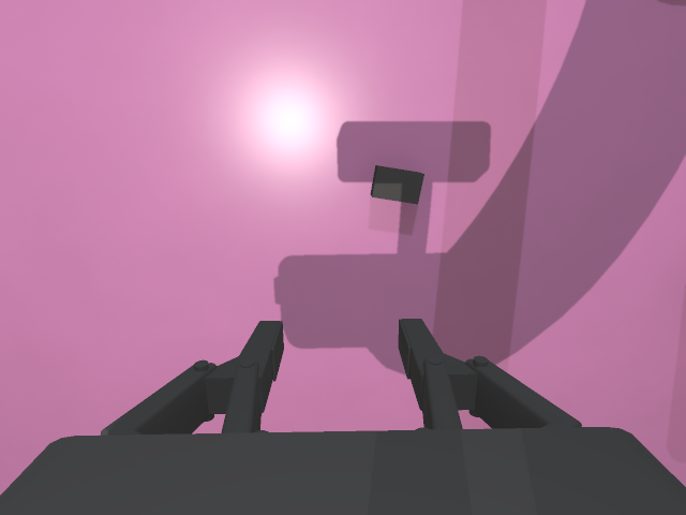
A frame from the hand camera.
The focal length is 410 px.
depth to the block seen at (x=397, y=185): 285 millimeters
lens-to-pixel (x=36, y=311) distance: 319 millimeters
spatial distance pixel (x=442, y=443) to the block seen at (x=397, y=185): 227 millimeters
